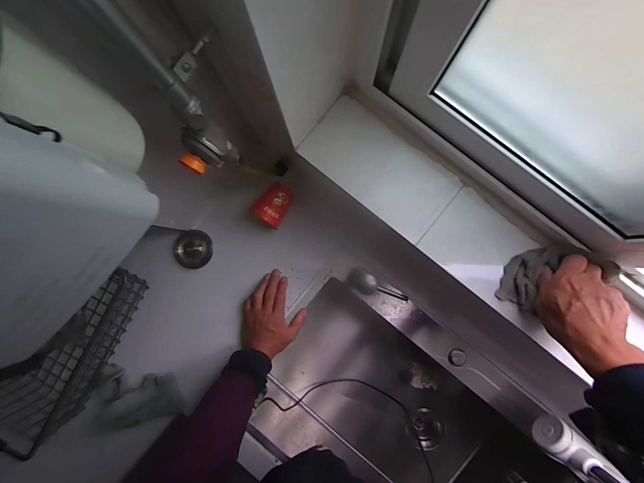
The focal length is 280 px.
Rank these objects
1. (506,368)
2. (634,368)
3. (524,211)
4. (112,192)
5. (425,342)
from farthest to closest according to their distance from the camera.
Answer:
(425,342)
(506,368)
(524,211)
(634,368)
(112,192)

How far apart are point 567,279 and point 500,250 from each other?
0.09 metres

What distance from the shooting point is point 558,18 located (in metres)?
0.44

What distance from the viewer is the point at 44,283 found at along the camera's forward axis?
0.420 feet

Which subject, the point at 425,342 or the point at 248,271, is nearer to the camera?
the point at 248,271

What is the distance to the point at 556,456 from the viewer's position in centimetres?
50.9

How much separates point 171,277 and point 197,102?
0.48 meters

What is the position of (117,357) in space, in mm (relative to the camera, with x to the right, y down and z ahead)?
(-465, 264, 628)

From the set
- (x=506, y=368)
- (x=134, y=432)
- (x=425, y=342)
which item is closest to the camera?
(x=506, y=368)

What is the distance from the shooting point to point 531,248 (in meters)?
0.42

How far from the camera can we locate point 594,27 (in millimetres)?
415

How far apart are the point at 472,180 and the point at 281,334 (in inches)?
17.85

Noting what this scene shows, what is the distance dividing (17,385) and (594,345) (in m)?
1.06

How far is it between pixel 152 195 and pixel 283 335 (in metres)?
0.47

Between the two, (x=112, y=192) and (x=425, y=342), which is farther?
(x=425, y=342)

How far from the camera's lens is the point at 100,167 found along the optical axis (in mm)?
131

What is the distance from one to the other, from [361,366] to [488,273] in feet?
3.51

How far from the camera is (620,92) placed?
1.297 ft

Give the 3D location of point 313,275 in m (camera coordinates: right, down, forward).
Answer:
(-0.018, 0.075, 0.608)

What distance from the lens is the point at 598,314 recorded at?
0.34 metres

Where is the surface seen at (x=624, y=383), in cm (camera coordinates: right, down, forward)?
(31.9, 15.0, 29.1)

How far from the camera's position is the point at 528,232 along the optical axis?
0.42m
